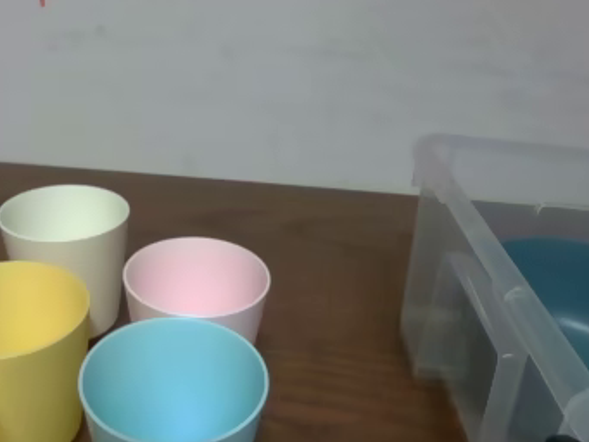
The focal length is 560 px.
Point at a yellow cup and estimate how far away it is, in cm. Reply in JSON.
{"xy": [0, 315], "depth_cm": 31.3}
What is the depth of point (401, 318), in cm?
40.5
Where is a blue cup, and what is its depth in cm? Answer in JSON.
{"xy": [173, 373], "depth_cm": 27.8}
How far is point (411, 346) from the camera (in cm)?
38.1
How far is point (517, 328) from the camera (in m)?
0.21
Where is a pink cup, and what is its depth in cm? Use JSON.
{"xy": [192, 277], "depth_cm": 36.9}
